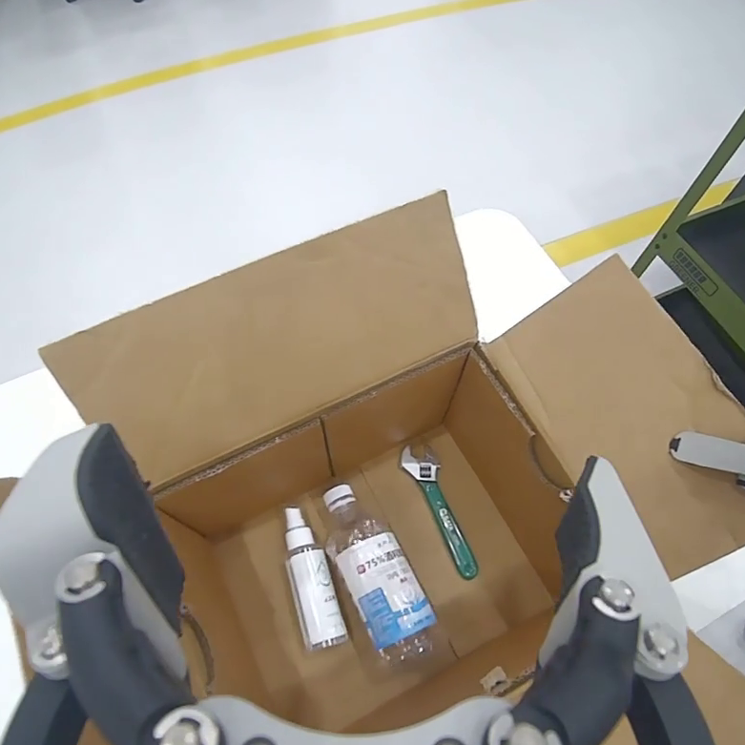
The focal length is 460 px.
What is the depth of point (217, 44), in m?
1.787
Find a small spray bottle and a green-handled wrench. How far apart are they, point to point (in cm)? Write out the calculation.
Small spray bottle: at (309, 582), depth ≈ 40.5 cm
Green-handled wrench: at (442, 507), depth ≈ 44.4 cm
Difference in the image plane ≈ 13.9 cm
Depth difference = 44.4 - 40.5 = 3.9 cm
Straight-line distance = √(difference in the image plane² + depth difference²) = √(13.9² + 3.9²) = 14.4 cm
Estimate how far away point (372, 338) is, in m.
0.315
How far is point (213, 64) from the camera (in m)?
1.739
